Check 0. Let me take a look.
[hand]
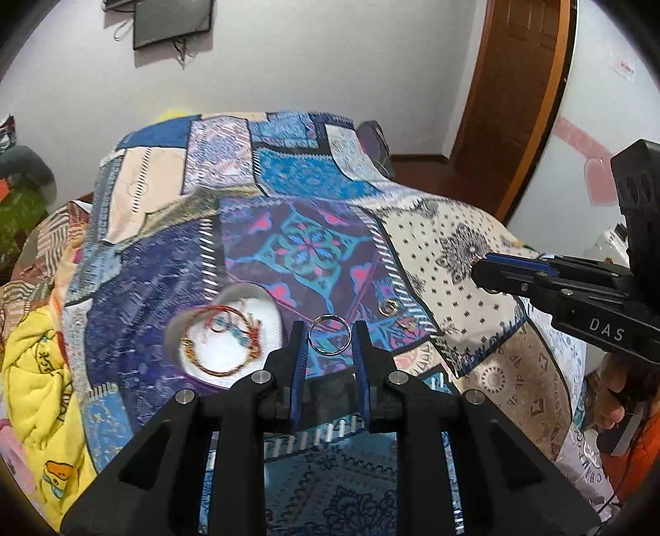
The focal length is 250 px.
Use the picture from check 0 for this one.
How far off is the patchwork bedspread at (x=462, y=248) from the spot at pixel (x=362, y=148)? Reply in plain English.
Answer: Going straight from the spot at pixel (x=362, y=148) to the patchwork bedspread at (x=462, y=248) covers 561 millimetres.
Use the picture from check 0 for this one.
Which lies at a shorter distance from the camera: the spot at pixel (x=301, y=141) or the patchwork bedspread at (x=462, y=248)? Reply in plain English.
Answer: Depth-wise, of the spot at pixel (x=301, y=141) and the patchwork bedspread at (x=462, y=248), the nearer is the patchwork bedspread at (x=462, y=248).
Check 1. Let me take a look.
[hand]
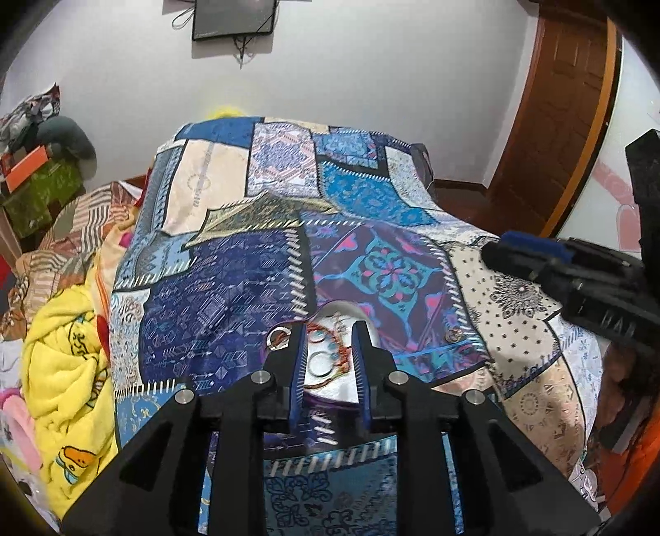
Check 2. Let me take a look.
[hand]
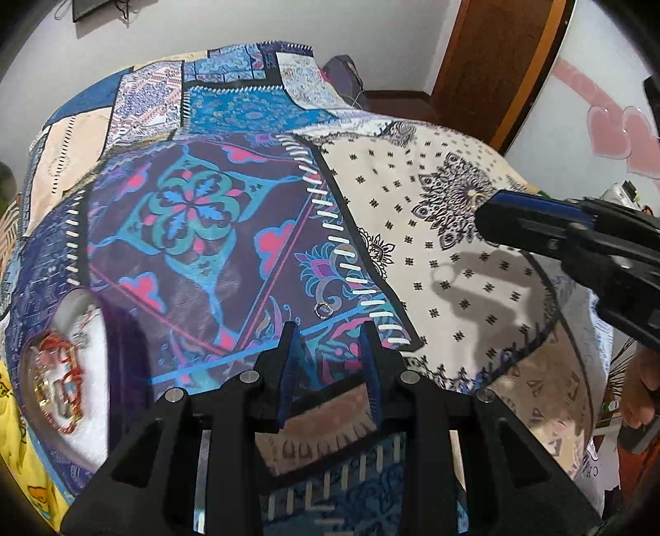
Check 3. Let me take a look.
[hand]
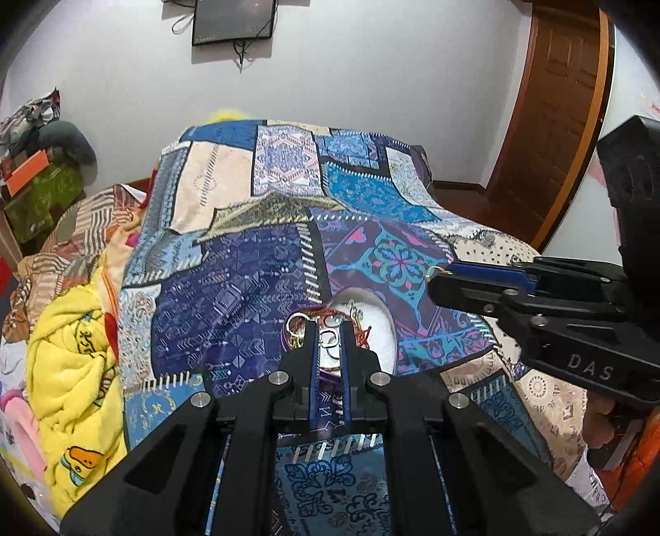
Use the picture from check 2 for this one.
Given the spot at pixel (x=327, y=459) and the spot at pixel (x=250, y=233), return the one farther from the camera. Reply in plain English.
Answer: Of the pair the spot at pixel (x=327, y=459) and the spot at pixel (x=250, y=233), the one farther out is the spot at pixel (x=250, y=233).
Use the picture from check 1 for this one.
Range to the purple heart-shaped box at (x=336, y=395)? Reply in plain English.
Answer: From where the picture was taken, the purple heart-shaped box at (x=336, y=395) is about 171 millimetres away.
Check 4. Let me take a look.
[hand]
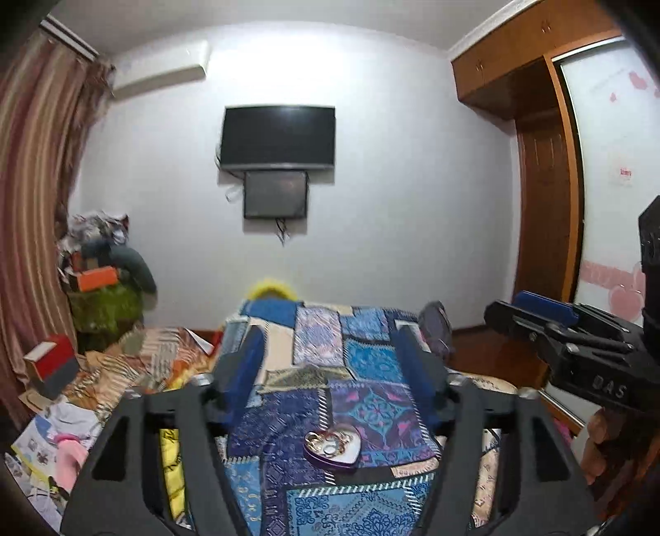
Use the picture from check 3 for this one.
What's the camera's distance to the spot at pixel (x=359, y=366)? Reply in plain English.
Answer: In camera coordinates, the spot at pixel (x=359, y=366) has a depth of 86 millimetres.
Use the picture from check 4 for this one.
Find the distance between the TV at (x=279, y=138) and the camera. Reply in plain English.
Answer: The TV at (x=279, y=138) sits 1422 millimetres from the camera.
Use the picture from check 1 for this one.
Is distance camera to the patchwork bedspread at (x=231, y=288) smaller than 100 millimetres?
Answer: no
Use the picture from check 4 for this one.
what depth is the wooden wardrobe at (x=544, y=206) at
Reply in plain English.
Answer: The camera is separated from the wooden wardrobe at (x=544, y=206) by 1501 millimetres.
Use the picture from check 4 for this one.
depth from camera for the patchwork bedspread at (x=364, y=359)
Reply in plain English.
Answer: As far as I can tell, the patchwork bedspread at (x=364, y=359) is 810 millimetres from the camera.
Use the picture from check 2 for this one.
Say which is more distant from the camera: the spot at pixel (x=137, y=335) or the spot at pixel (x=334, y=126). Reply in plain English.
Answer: From the camera's viewpoint, the farther of the spot at pixel (x=137, y=335) and the spot at pixel (x=334, y=126) is the spot at pixel (x=334, y=126).
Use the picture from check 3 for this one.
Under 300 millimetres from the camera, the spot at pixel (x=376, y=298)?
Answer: yes
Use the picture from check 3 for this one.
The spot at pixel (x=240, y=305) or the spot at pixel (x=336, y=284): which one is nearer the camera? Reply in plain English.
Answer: From the camera's viewpoint, the closer of the spot at pixel (x=240, y=305) and the spot at pixel (x=336, y=284) is the spot at pixel (x=240, y=305).
